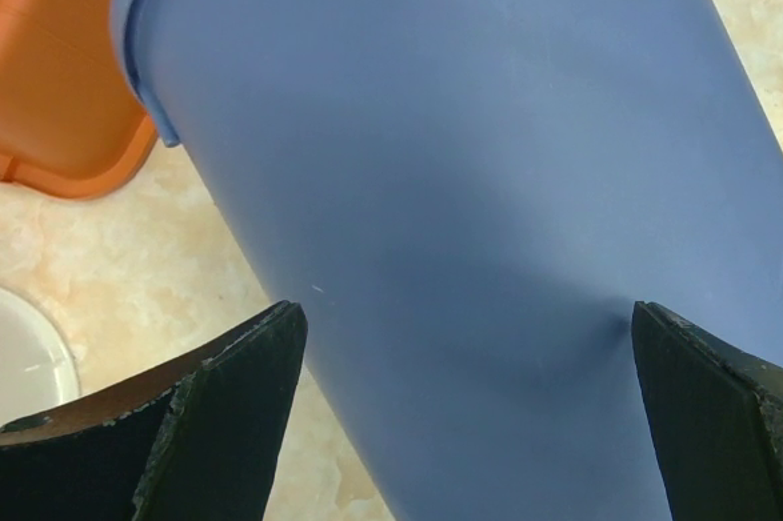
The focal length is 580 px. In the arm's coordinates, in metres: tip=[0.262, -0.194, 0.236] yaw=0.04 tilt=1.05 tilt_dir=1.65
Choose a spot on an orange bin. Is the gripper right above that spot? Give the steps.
Orange bin: pixel (18, 111)
Where the gripper would land: (470, 321)
Offset right in the image ≈ -0.260 m
Offset up in the image ≈ 0.121 m
Image right, in the arm's axes = (cos(yaw), sin(yaw)) = (cos(0.04), sin(0.04)) = (0.999, 0.040)
Image up, in the arm's axes = (-sin(yaw), cos(yaw)) = (-0.040, 0.999)
Move = offset right × image right + offset up × image up = -0.260 × (0.999, 0.040) + 0.121 × (-0.040, 0.999) = (-0.265, 0.110) m
Goal = tip + move = (0.262, -0.194) + (-0.265, 0.110) = (-0.003, -0.084) m
Length of the move = √((-0.265)² + 0.110²) = 0.287 m
Lined up (within 0.02 m)? 0.287 ≥ 0.02, so no
